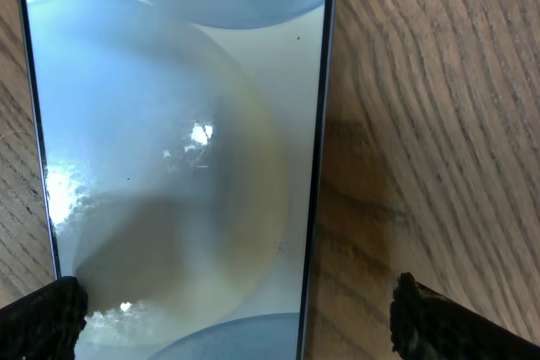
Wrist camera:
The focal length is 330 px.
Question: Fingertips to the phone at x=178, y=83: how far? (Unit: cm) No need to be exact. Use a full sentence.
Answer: From the fingertips, the distance to the phone at x=178, y=83 comes to 6 cm.

